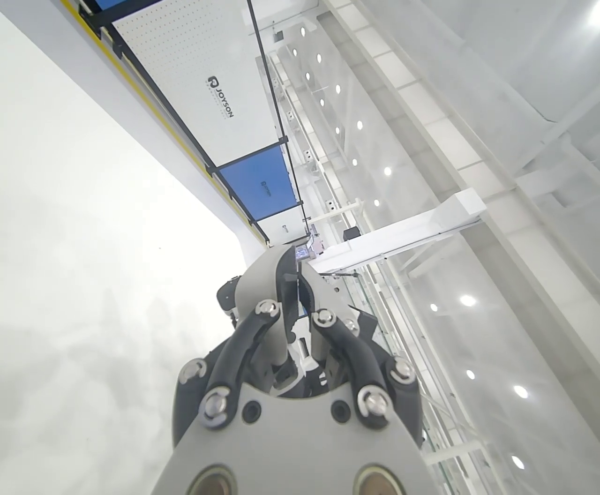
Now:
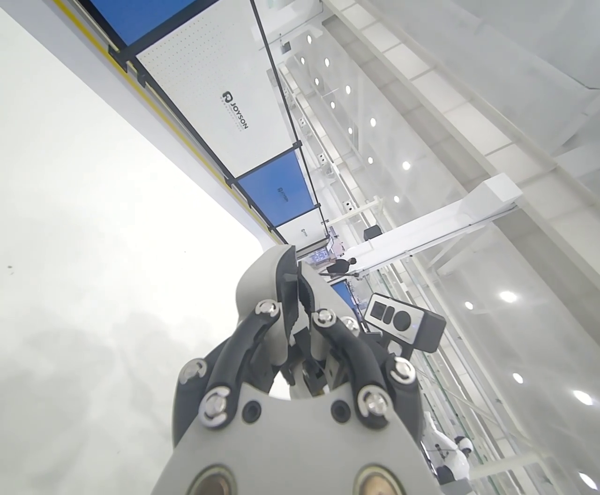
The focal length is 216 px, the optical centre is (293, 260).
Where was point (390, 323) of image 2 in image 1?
hidden
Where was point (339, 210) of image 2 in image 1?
[321, 209]
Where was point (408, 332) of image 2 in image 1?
moved
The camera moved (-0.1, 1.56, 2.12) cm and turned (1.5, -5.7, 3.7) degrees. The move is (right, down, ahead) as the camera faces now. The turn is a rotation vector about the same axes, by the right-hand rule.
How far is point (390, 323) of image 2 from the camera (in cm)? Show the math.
Same point in image 1: hidden, so can't triangulate
Depth by eye ≈ 20.1 cm
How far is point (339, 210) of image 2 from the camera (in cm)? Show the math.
Same point in image 1: (321, 209)
Lens distortion: small
With the camera's turn undone = (321, 209) rotated by (-1.5, 5.7, -3.7) degrees = (340, 212)
Disparity in y = 212 - 210 = 2 px, too small to triangulate
Depth by eye ≈ 473.1 cm
